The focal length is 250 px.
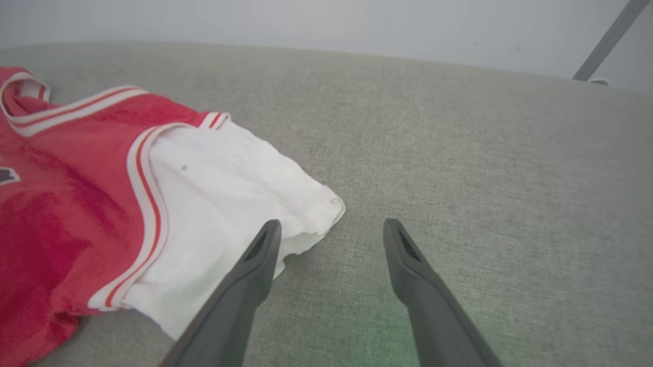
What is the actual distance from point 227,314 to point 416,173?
146mm

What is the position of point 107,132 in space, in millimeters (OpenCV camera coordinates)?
(-146, -34, 166)

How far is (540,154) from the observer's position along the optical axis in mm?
185

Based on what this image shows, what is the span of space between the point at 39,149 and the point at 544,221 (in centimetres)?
33.0

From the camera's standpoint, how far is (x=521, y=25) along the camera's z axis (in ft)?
1.173

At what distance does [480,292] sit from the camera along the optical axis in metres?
0.130

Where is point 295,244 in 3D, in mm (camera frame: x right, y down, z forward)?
(-15, 32, 132)

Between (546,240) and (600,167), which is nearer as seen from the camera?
(546,240)

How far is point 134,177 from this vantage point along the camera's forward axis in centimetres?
14.4

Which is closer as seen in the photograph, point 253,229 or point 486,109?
point 253,229

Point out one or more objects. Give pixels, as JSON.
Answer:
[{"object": "slanted grey bar", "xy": [607, 41]}]

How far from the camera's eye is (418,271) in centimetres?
7.8

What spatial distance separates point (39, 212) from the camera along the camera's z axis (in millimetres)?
129

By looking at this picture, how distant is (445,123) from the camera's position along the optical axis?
205 mm

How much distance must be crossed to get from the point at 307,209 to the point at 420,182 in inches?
3.15

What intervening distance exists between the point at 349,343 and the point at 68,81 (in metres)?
0.399

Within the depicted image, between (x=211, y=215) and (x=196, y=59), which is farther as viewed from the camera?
(x=196, y=59)

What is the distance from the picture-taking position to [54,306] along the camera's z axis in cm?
11.6
